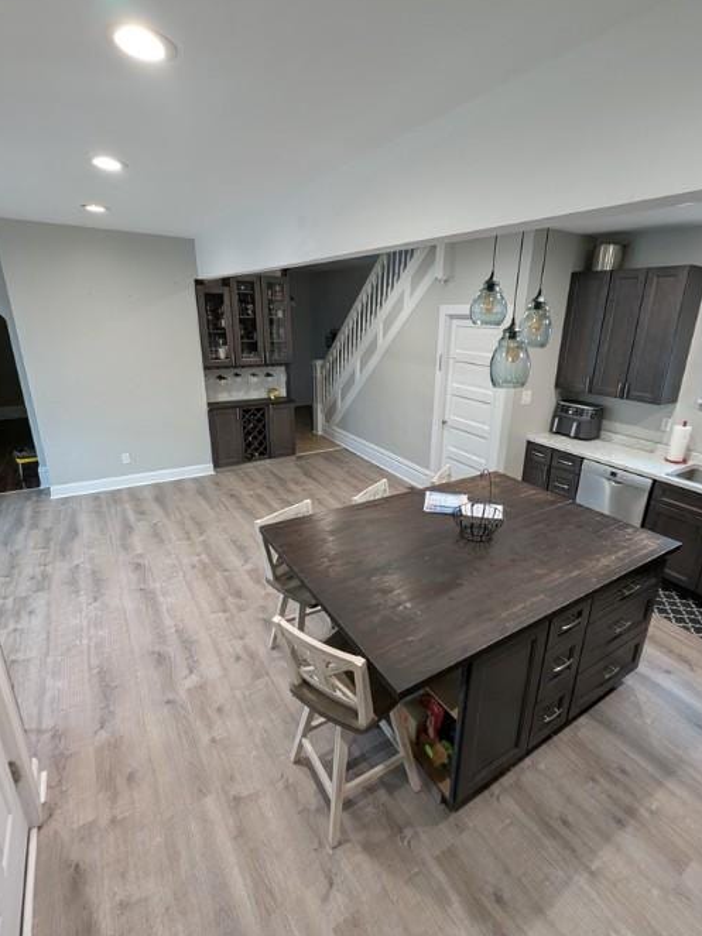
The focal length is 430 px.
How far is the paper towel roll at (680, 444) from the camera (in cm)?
351.6
